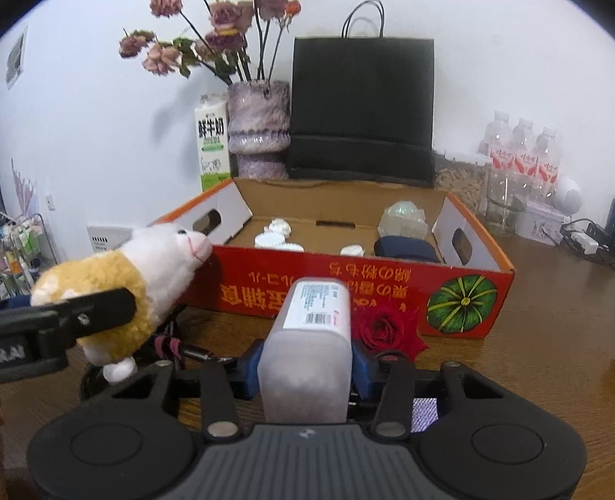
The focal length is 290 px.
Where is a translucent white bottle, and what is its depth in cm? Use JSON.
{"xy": [306, 360], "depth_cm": 10.8}
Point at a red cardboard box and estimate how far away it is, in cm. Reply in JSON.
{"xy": [457, 295], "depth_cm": 19.8}
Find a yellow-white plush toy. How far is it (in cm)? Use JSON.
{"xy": [157, 264], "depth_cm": 15.4}
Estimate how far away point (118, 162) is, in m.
0.756
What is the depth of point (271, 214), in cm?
44.0
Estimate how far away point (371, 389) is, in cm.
9.1
